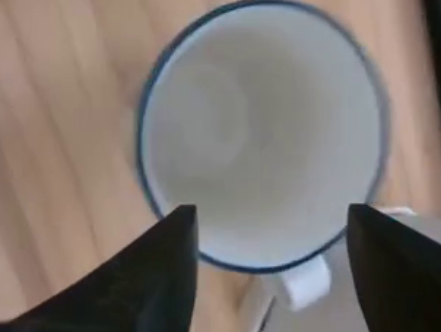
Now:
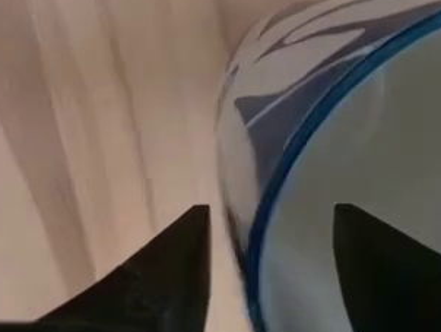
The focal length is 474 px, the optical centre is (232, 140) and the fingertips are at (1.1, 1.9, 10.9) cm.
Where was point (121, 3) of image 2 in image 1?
[48, 79]
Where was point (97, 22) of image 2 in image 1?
[31, 94]
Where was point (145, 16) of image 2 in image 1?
[65, 86]
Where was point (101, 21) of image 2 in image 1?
[34, 93]
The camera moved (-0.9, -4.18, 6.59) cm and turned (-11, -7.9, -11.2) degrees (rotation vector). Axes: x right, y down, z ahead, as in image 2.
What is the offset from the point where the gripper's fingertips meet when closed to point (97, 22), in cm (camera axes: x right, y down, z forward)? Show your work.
Same point in image 1: (31, 94)
Lens distortion: small
Without the rotation = (31, 94) rotated by (11, 7.9, 11.2) degrees = (118, -28)
Shift in y = -28 − 22 = -50 px
Pixels from centre = -28 − 140 = -168 px
Depth = (focal length × move down − pixels from centre × move ahead) ÷ shift = (474 × (-4.18) − (-168) × 6.59) ÷ (-50) = (-1981.32 − (-1107.12)) ÷ (-50) = -874.2 ÷ (-50) = 17.5 cm
Right of the camera = (x − centre x) × depth ÷ focal length = (97 − 232) × 17.5 ÷ 474 = -5.0 cm
Down from the camera = (y − centre y) × depth ÷ focal length = (22 − 140) × 17.5 ÷ 474 = -4.4 cm
From the fingertips = (right, down, depth) − fingertips = (-5.0, -4.4, 17.5) − (1.1, 1.9, 10.9) = (-6.1, -6.3, 6.6) cm
Between the fingers? no
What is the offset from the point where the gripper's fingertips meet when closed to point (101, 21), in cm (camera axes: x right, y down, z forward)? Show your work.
Same point in image 1: (34, 93)
Lens distortion: small
Without the rotation = (34, 93) rotated by (11, 7.9, 11.2) degrees = (121, -29)
Shift in y = -29 − 21 = -50 px
Pixels from centre = -29 − 140 = -169 px
Depth = (focal length × move down − pixels from centre × move ahead) ÷ shift = (474 × (-4.18) − (-169) × 6.59) ÷ (-50) = (-1981.32 − (-1113.71)) ÷ (-50) = -867.61 ÷ (-50) = 17.4 cm
Right of the camera = (x − centre x) × depth ÷ focal length = (101 − 232) × 17.4 ÷ 474 = -4.8 cm
Down from the camera = (y − centre y) × depth ÷ focal length = (21 − 140) × 17.4 ÷ 474 = -4.4 cm
From the fingertips = (right, down, depth) − fingertips = (-4.8, -4.4, 17.4) − (1.1, 1.9, 10.9) = (-5.9, -6.3, 6.5) cm
Between the fingers? no
